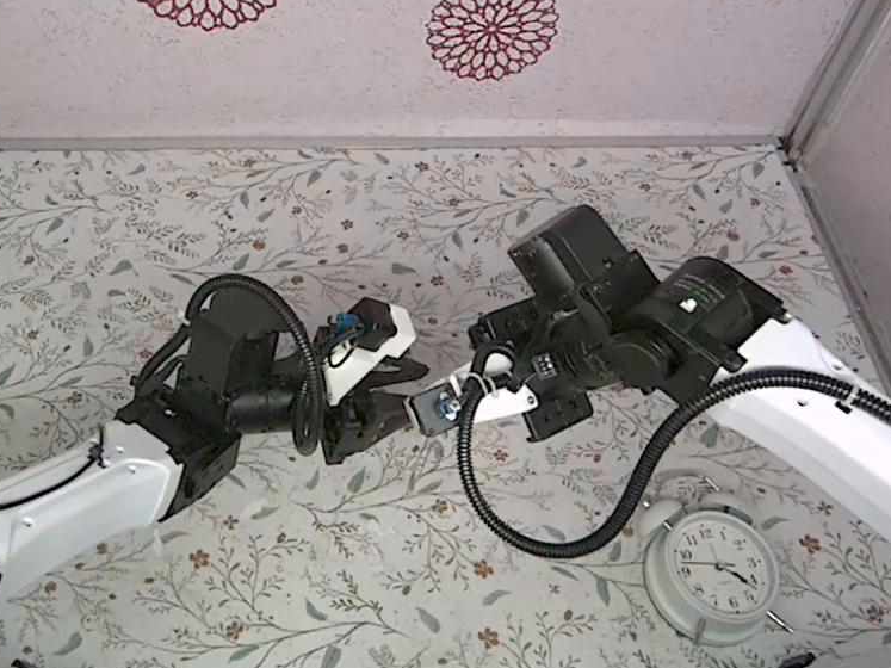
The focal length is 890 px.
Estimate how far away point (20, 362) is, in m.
1.023
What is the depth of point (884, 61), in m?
1.104
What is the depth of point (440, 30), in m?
1.154
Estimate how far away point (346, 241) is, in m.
1.131
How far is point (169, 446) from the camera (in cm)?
62.2
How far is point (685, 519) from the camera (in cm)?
85.1
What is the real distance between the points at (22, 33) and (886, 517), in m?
1.053
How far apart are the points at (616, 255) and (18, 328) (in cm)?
73.5
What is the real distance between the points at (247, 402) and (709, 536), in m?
0.477
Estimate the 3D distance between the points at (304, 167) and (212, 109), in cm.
15.7
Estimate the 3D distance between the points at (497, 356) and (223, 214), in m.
0.588
